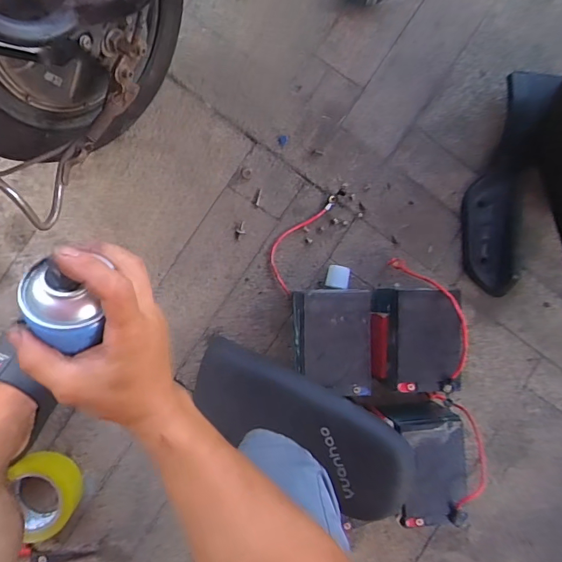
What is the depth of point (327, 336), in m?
0.60
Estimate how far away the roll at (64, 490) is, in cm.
64.4
